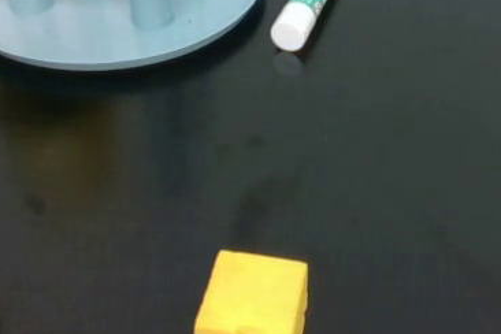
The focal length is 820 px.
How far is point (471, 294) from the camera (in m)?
0.35
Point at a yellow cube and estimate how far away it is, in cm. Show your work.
Pixel: (253, 310)
Edges: (199, 312), (303, 328)
Size in pixels = √((303 − 199)² + (328 − 312)²) = 105 px
Real size ≈ 3.9 cm
Depth = focal length × real size ÷ size in pixels = 820 × 3.9 ÷ 105 = 30.5 cm
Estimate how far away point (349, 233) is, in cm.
37.5
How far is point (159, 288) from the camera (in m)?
0.34
